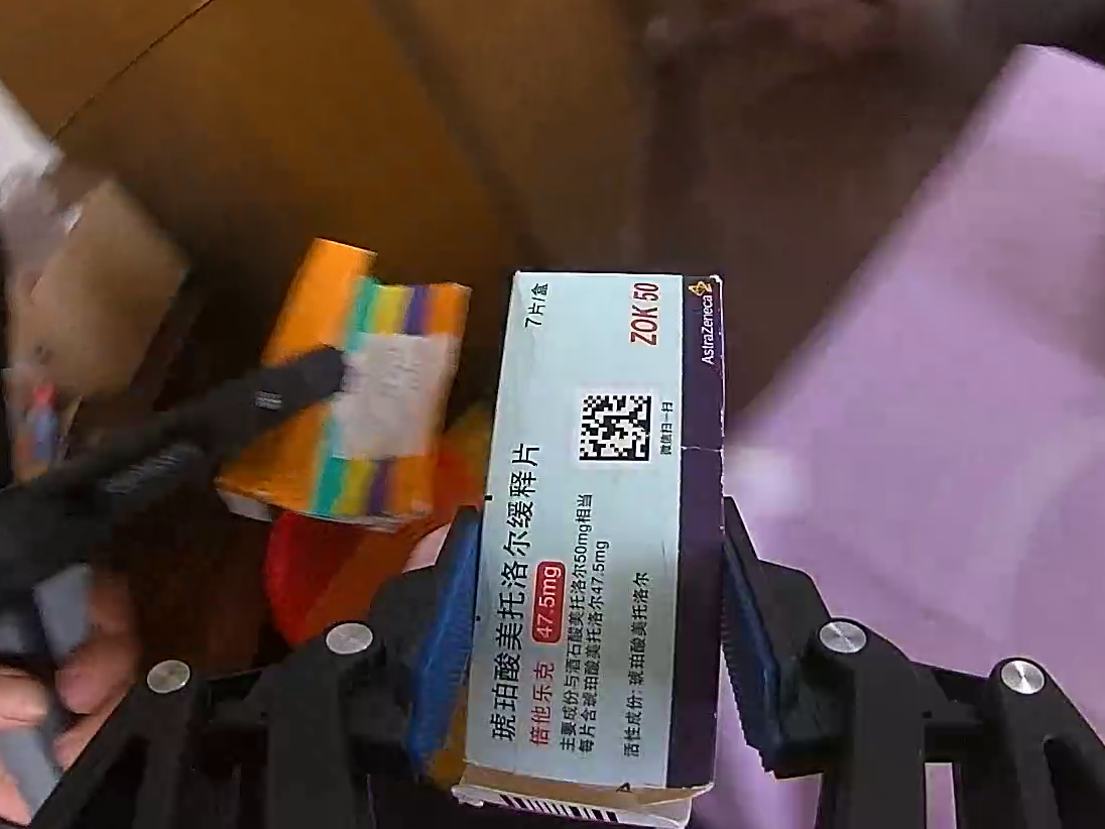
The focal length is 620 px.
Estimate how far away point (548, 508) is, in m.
0.107
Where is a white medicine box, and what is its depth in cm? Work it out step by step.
Pixel: (606, 524)
Edge pixels: (483, 533), (720, 557)
Apparent span = sqrt((720 - 483)^2 + (557 - 533)^2) = 238 px
Actual span: about 4.2 cm
Distance from the camera = focal length * actual span / apparent span = 620 * 4.2 / 238 = 10.9 cm
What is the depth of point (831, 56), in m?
1.208
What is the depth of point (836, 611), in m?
0.194
